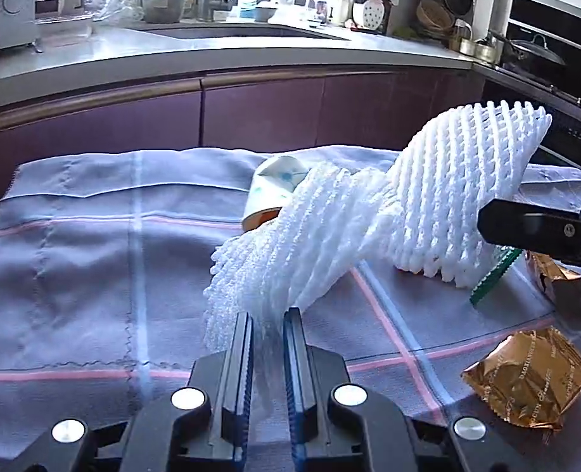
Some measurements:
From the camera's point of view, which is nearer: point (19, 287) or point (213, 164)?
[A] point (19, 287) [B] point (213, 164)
A
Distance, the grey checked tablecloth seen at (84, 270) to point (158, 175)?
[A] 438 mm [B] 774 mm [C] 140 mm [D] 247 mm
C
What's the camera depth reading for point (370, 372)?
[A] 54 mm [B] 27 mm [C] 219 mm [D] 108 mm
C
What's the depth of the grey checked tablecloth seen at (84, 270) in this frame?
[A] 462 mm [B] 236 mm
B
